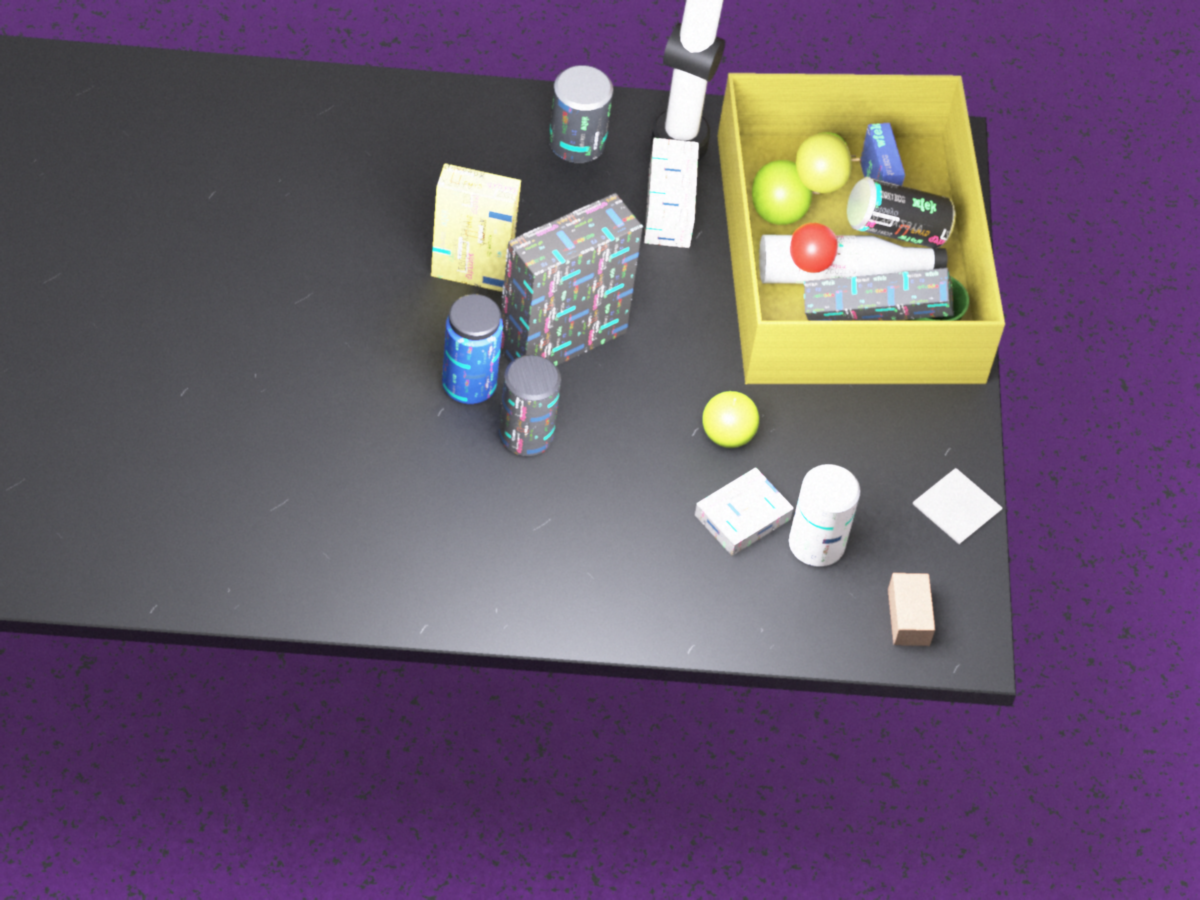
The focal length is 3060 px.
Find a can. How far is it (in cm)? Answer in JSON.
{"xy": [529, 405], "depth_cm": 356.4}
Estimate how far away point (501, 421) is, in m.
3.631
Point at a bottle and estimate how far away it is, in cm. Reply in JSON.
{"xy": [849, 261], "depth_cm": 379.8}
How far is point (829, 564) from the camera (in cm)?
359.4
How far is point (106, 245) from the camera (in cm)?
378.3
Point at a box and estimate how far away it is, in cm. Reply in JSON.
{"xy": [881, 155], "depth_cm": 387.6}
